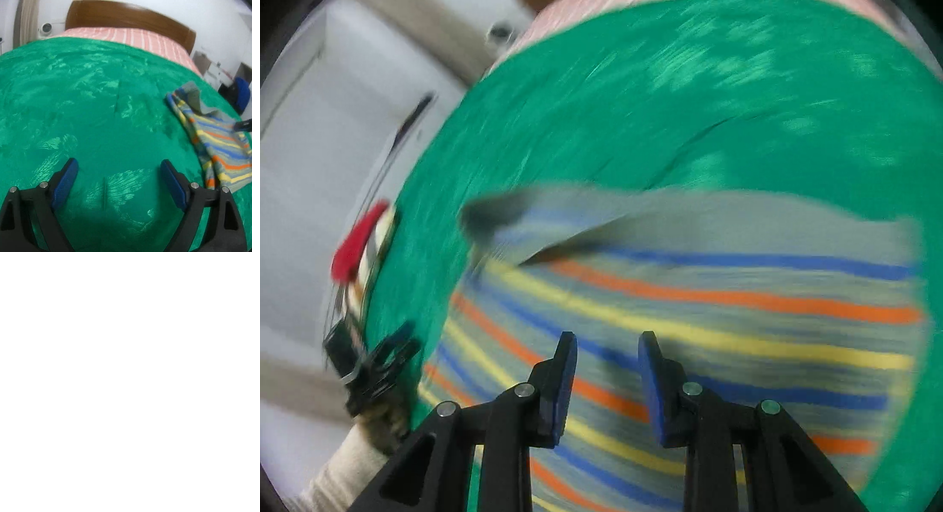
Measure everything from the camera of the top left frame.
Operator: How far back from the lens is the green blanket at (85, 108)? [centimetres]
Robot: Roughly 14.4 cm
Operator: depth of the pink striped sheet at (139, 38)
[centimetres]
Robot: Roughly 101.0 cm
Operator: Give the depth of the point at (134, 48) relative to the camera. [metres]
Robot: Roughly 0.653 m
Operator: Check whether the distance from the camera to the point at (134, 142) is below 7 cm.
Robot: No
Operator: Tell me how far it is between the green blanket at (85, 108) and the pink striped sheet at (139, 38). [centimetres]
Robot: Roughly 127.2 cm
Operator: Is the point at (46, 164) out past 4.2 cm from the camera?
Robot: Yes
